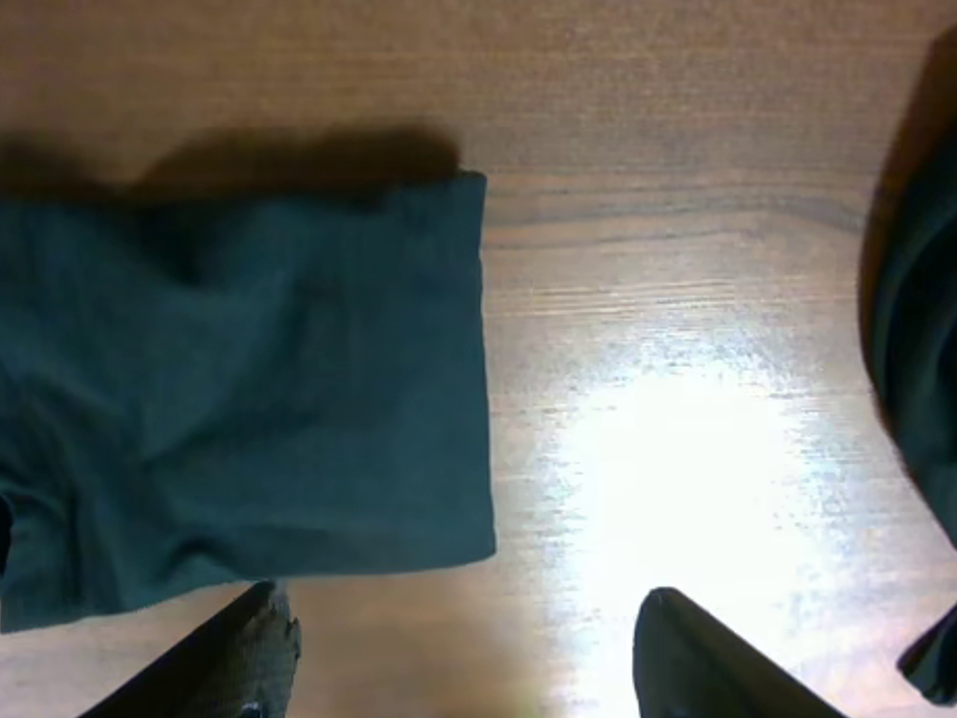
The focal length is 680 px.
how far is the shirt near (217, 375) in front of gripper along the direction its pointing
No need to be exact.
0.14 meters
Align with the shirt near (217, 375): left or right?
left
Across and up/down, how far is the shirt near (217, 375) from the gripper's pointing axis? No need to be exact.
left: 0.09 meters / down: 0.03 meters
